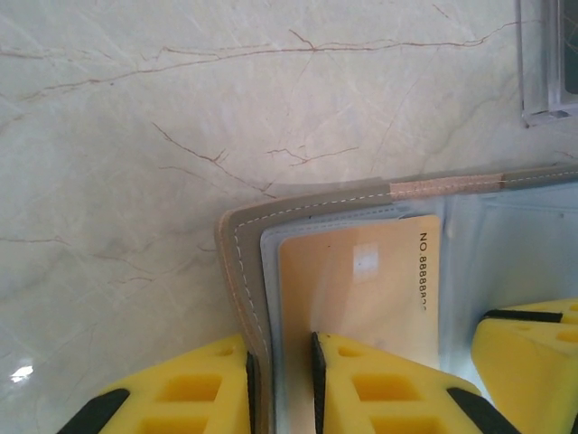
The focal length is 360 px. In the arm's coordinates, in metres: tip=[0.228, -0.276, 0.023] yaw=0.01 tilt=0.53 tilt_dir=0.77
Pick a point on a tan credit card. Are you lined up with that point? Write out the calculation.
Tan credit card: at (360, 279)
Going straight down, the gripper lands at: (283, 349)
Error right in the image ≈ 0.023 m
Error up in the image ≈ 0.017 m
Image right, in the arm's axes = (cos(yaw), sin(yaw)) = (cos(0.01), sin(0.01)) = (1.000, 0.010)
Image up, in the arm's axes = (-sin(yaw), cos(yaw)) = (-0.010, 1.000)
Move = error right · image right + error up · image up = 0.023 · (1.000, 0.010) + 0.017 · (-0.010, 1.000) = (0.023, 0.017) m
Target = tip + move = (0.228, -0.276) + (0.023, 0.017) = (0.251, -0.259) m
Length of the move = √(0.023² + 0.017²) = 0.029 m
Lined up (within 0.02 m)? 0.029 ≥ 0.02, so no
